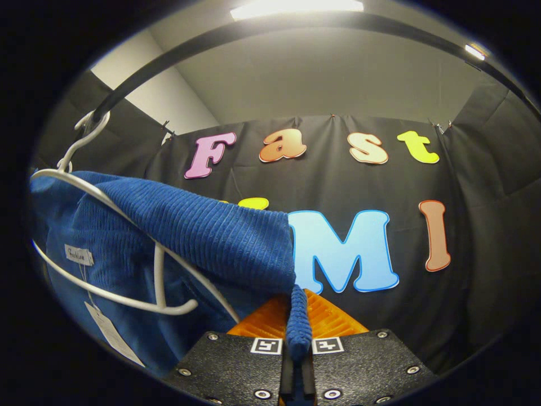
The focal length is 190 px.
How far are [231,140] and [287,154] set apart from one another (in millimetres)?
355

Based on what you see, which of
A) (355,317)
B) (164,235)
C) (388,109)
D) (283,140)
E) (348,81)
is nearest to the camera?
(164,235)

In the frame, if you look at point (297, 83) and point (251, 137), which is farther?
point (297, 83)

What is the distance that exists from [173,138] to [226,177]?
0.70 m

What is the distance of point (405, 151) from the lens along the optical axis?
0.64 m

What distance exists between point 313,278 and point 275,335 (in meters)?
0.46

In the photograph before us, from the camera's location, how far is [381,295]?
1.326 feet

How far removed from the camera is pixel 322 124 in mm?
845

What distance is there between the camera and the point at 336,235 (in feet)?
1.74

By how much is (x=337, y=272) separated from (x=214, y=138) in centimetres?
97.6

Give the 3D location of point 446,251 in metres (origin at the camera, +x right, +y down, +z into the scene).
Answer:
(0.613, 0.198, 0.389)

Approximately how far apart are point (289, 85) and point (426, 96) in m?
1.68

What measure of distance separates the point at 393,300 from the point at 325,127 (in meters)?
0.91

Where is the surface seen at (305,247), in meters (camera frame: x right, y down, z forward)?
(0.106, 0.157, 0.540)

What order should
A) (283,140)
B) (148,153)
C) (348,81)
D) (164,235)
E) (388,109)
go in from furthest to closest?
1. (388,109)
2. (348,81)
3. (148,153)
4. (283,140)
5. (164,235)

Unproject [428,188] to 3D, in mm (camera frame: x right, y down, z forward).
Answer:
(615, -71, 509)

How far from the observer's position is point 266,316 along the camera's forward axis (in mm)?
98

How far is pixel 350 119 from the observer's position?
842 mm

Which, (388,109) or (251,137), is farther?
(388,109)

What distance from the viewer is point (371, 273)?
0.44 meters

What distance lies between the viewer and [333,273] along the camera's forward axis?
1.555 ft

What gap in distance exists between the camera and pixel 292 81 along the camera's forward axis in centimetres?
157.0
